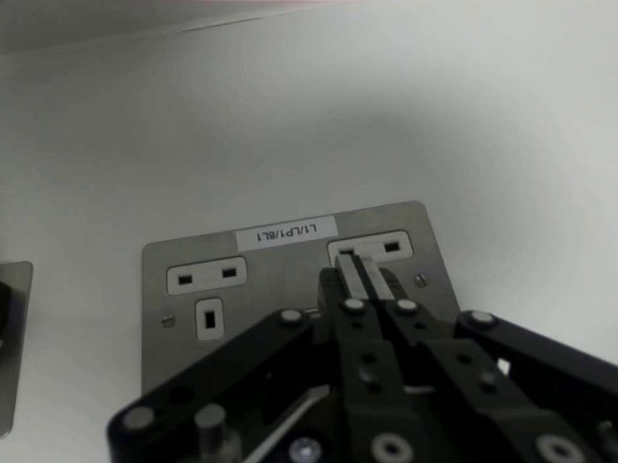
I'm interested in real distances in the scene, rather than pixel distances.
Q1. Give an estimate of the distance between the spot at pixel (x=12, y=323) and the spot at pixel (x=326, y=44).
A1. ~0.243 m

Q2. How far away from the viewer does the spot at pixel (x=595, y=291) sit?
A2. ~0.208 m

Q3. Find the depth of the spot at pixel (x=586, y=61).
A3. ~0.271 m

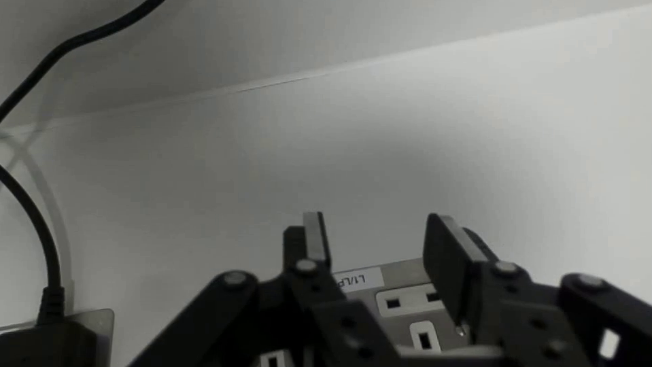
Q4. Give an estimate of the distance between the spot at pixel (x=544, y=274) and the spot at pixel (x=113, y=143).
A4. ~0.298 m

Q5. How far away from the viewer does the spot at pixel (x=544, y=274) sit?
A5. ~0.264 m

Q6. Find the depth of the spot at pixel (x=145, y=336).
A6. ~0.259 m

